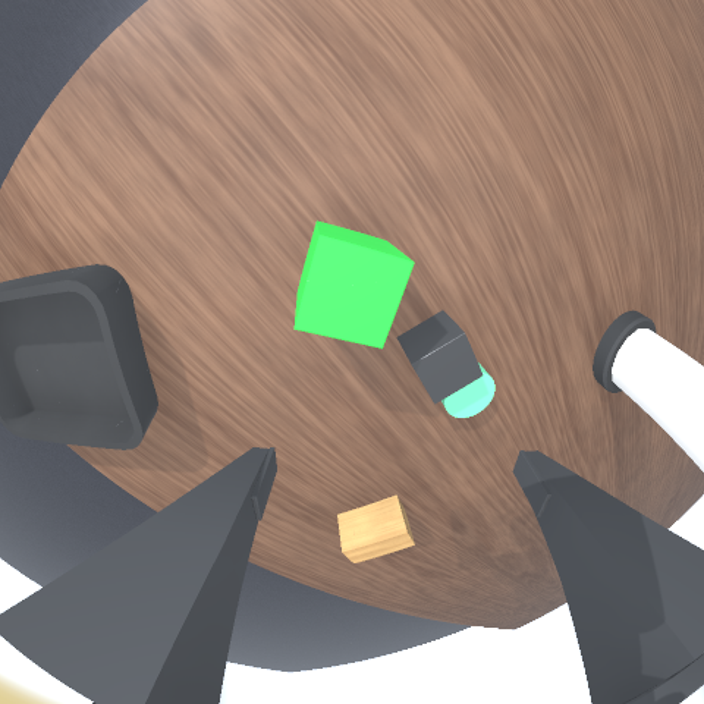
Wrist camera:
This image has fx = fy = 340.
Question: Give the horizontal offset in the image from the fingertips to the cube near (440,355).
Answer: right: 3.8 cm

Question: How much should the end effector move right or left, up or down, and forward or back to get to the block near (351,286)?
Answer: left: 1.6 cm, up: 3.6 cm, forward: 7.9 cm

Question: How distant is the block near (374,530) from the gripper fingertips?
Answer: roughly 25.6 cm

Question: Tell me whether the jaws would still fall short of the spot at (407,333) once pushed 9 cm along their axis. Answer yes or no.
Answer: yes

